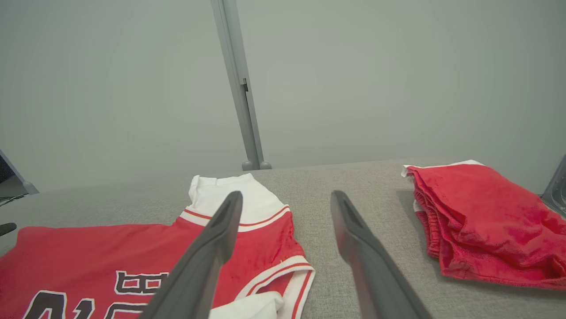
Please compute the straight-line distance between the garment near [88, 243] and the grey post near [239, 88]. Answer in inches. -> 20.6
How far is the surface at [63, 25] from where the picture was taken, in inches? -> 23.2
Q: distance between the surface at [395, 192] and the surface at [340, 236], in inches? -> 10.7
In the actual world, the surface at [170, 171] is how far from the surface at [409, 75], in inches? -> 32.7
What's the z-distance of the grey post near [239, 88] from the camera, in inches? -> 25.6
